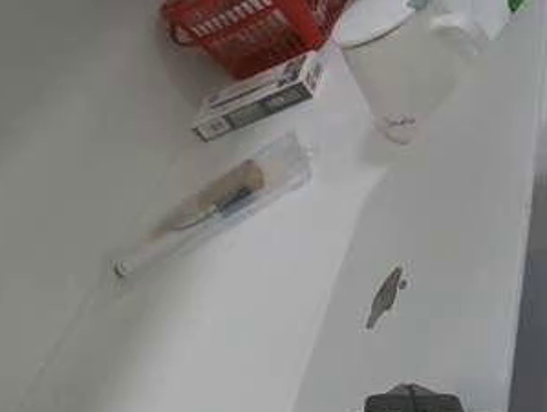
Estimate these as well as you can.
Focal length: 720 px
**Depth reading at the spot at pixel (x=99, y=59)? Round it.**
30 in.

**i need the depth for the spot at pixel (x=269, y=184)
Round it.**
25 in.

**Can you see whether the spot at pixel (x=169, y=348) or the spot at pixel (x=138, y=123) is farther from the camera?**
The spot at pixel (x=138, y=123).

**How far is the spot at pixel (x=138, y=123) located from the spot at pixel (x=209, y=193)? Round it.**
7 in.

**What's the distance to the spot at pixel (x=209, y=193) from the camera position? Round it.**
26 in.

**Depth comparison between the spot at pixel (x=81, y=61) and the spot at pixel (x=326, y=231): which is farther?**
The spot at pixel (x=81, y=61).

